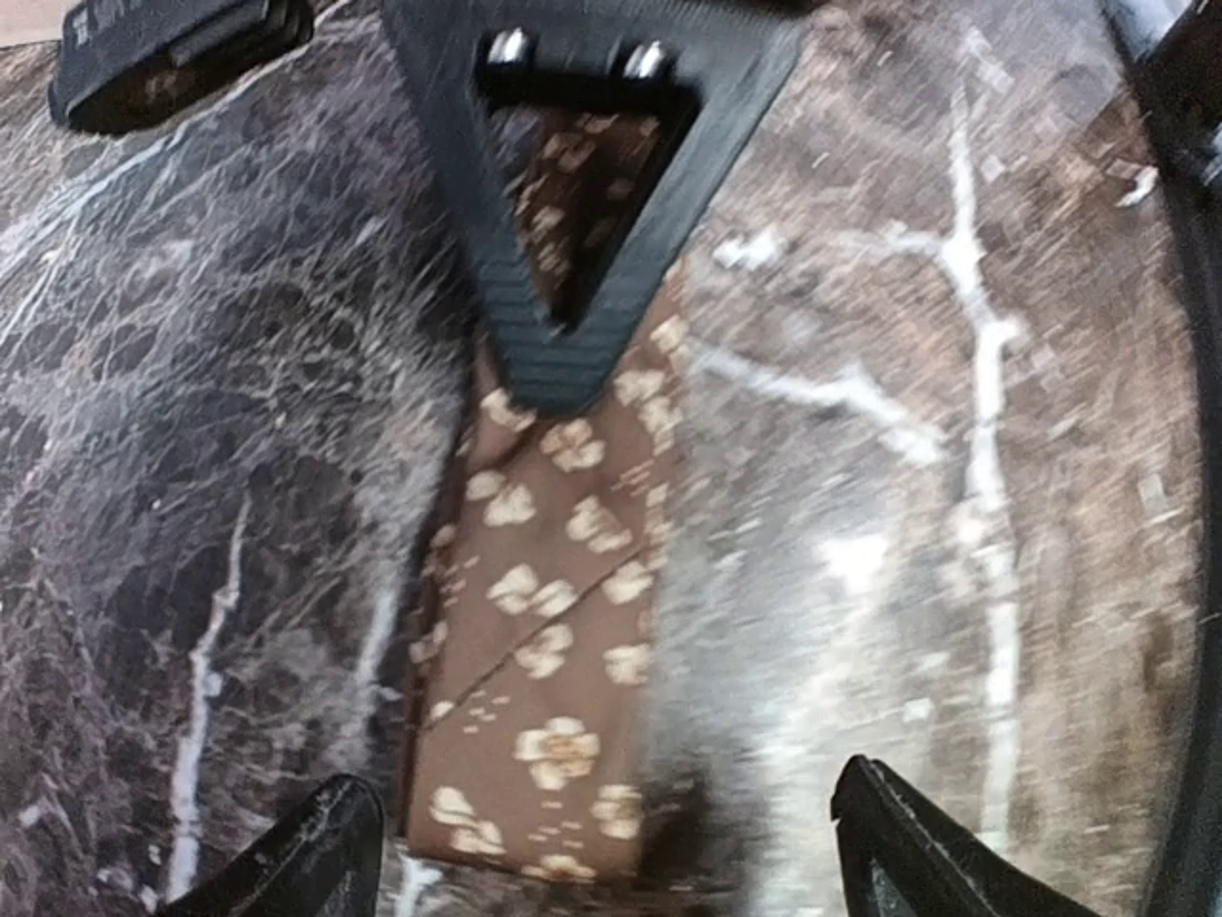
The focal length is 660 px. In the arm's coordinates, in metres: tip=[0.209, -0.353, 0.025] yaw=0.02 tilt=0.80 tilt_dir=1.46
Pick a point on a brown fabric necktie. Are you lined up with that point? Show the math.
Brown fabric necktie: pixel (545, 562)
Spot straight below the gripper: (610, 808)
Gap right in the image ≈ -0.010 m
Gap up in the image ≈ 0.040 m
Image right, in the arm's axes = (cos(yaw), sin(yaw)) = (cos(0.02), sin(0.02)) = (1.000, 0.020)
Image up, in the arm's axes = (-sin(yaw), cos(yaw)) = (-0.020, 1.000)
Move = gap right * image right + gap up * image up = -0.010 * (1.000, 0.020) + 0.040 * (-0.020, 1.000) = (-0.011, 0.040) m
Goal = tip + move = (0.209, -0.353) + (-0.011, 0.040) = (0.198, -0.313) m
Distance to move = sqrt((-0.011)^2 + 0.040^2) = 0.041 m
Lined up (within 0.02 m)? 0.041 >= 0.02, so no
